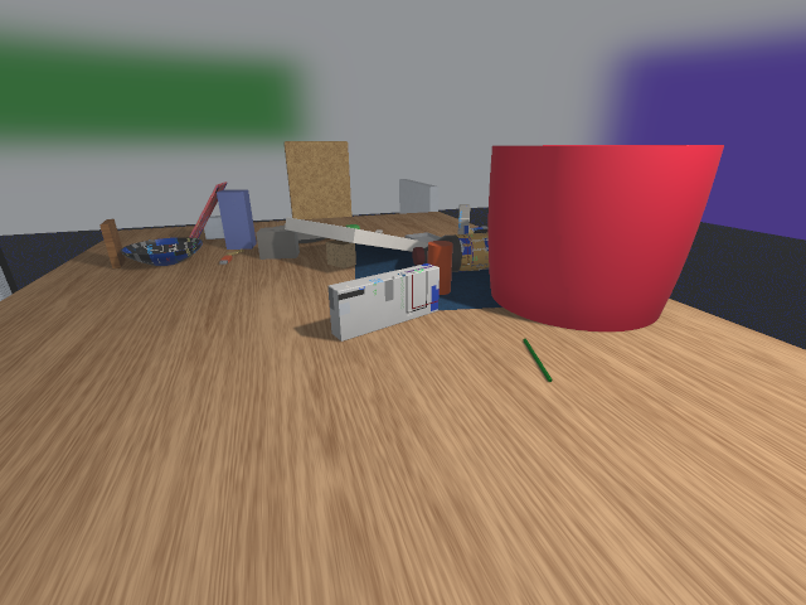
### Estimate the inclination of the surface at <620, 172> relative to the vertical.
0°

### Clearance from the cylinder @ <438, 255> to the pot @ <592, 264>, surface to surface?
2.0 in

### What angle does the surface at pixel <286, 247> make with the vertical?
0°

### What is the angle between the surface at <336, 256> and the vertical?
0°

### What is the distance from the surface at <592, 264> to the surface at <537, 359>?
4.9 in

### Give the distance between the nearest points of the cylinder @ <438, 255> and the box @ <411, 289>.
1.7 in

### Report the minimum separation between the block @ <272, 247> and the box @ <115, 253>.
9.5 in

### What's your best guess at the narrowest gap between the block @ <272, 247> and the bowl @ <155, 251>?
4.1 in

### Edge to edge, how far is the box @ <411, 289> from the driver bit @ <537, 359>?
4.8 in

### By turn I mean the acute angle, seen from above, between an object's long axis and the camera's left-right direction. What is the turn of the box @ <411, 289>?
36°

